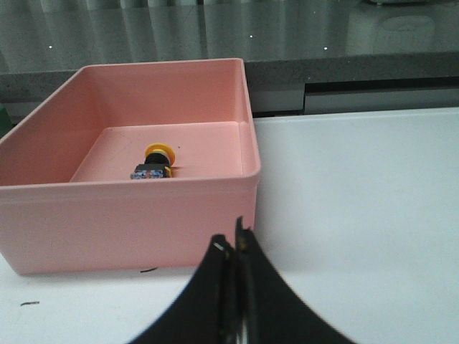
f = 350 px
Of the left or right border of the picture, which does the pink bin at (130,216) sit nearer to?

left

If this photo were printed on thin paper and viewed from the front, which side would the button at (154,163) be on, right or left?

left

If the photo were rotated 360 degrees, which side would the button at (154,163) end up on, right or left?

left

